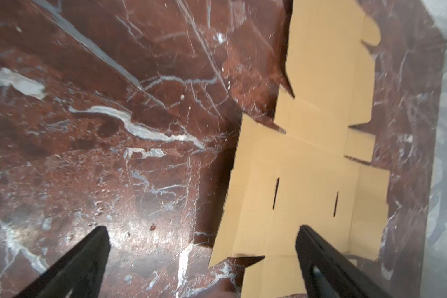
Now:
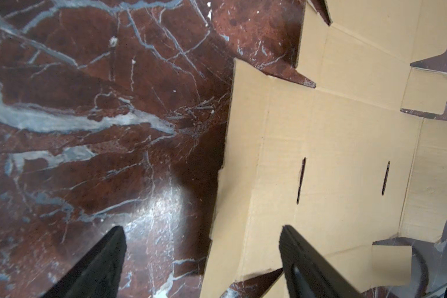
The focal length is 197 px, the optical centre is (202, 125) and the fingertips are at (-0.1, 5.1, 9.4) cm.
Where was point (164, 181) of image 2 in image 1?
[196, 177]
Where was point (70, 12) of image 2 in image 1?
[166, 82]
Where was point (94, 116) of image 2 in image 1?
[167, 133]
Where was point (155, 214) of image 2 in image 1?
[189, 196]
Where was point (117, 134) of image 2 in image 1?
[176, 145]
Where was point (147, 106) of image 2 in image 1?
[192, 132]
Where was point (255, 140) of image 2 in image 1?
[249, 160]
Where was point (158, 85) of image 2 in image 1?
[200, 121]
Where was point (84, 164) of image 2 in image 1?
[158, 159]
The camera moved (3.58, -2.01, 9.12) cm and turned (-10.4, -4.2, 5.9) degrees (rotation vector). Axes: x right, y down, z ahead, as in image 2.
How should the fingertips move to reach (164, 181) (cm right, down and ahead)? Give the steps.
Same point in image 1: (196, 177)
Lens distortion: small
With the camera's turn undone = (196, 177) rotated by (10.4, 4.2, -5.9) degrees = (214, 140)
Parallax in x = 214 − 164 = 50 px
Pixels from centre = 214 − 202 = 12 px
Depth = (focal length × move right − pixels from centre × move ahead) / parallax = (197 × 3.58 − 12 × 9.12) / 50 = (705.26 − 109.44) / 50 = 595.82 / 50 = 11.9 cm
Right of the camera ≈ -2.3 cm
Down from the camera ≈ 3.2 cm
From the fingertips = (right, down, depth) − fingertips = (-2.3, 3.2, 11.9) − (-0.1, 5.1, 9.4) = (-2.2, -1.9, 2.5) cm
Between the fingers? no
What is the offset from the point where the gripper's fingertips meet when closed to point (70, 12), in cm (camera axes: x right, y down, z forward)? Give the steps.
Same point in image 1: (166, 82)
Lens distortion: small
With the camera's turn undone = (166, 82) rotated by (10.4, 4.2, -5.9) degrees = (173, 47)
Parallax in x = 173 − 70 = 103 px
Pixels from centre = 173 − 202 = -29 px
Depth = (focal length × move right − pixels from centre × move ahead) / parallax = (197 × 3.58 − (-29) × 9.12) / 103 = (705.26 − (-264.48)) / 103 = 969.74 / 103 = 9.4 cm
Right of the camera ≈ -6.3 cm
Down from the camera ≈ -5.1 cm
From the fingertips = (right, down, depth) − fingertips = (-6.3, -5.1, 9.4) − (-0.1, 5.1, 9.4) = (-6.2, -10.2, 0.0) cm
Between the fingers? no
